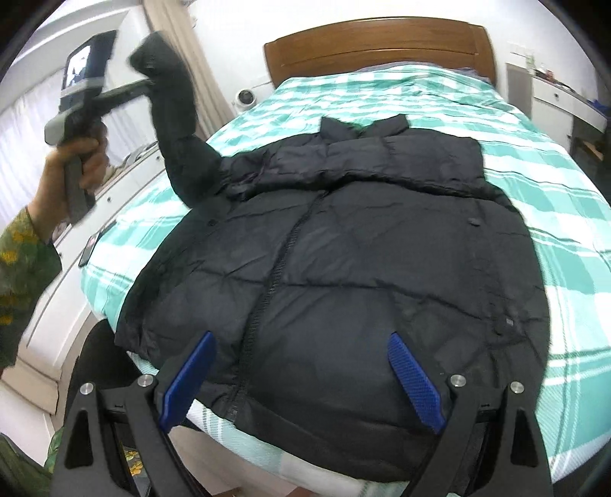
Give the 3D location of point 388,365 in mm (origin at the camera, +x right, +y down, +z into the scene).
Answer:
(53, 62, 129)

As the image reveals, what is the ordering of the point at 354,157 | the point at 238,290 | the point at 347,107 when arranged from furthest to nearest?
the point at 347,107, the point at 354,157, the point at 238,290

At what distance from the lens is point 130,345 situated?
24.4 cm

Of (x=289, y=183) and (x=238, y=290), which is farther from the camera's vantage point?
(x=289, y=183)

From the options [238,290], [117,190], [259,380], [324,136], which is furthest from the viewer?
[117,190]

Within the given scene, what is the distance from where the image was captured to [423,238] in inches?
7.68

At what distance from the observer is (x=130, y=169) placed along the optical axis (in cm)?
150.5

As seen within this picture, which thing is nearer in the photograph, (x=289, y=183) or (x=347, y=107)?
(x=289, y=183)

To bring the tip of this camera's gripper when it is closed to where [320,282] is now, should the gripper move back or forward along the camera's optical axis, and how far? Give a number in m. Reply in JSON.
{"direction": "forward", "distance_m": 0.062}

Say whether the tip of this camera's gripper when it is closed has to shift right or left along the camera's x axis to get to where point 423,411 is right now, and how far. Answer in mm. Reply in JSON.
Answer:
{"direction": "right", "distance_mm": 42}

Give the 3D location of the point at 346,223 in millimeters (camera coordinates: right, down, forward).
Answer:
(45, -42, 232)

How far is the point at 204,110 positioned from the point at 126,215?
6.090 ft

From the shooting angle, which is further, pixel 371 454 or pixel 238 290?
pixel 238 290

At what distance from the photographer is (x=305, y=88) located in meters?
1.281

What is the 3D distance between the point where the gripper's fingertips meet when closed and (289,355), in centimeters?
4.2

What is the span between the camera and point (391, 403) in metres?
0.114

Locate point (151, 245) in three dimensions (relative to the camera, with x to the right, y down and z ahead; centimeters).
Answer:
(-31.1, -4.0, 41.6)

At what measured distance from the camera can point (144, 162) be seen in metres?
1.595

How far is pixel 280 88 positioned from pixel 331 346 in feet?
6.131

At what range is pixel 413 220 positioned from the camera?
21.5 centimetres

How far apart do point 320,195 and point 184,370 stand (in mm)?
269

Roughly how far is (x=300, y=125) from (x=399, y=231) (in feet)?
2.198

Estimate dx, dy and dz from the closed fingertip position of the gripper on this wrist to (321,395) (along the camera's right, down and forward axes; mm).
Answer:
(11, 48, 7)

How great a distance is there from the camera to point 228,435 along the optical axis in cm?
16.6

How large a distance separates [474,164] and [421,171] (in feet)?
0.376

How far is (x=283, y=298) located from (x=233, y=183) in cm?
29.8

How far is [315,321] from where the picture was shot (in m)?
0.168
